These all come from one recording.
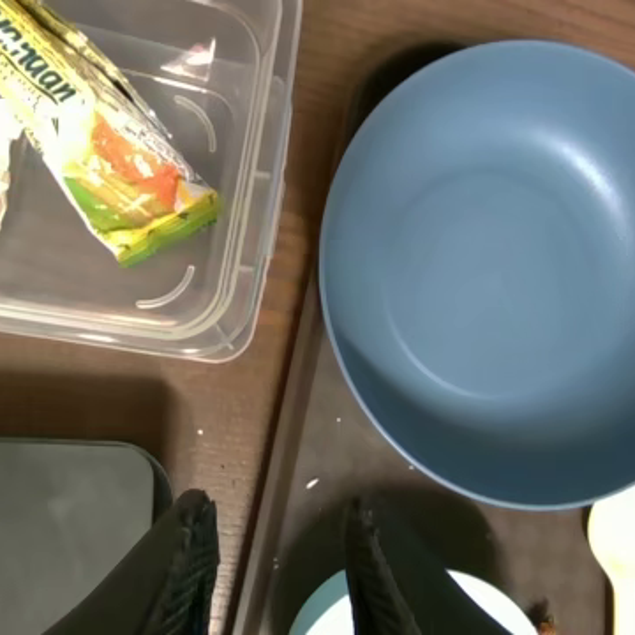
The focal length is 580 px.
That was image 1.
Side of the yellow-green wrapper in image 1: left.
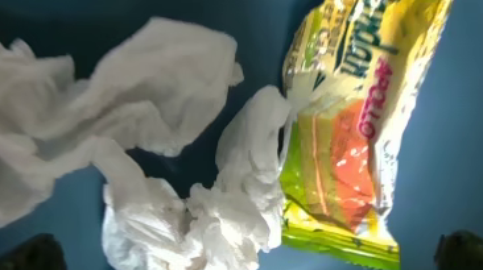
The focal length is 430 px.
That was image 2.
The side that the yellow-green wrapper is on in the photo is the right.
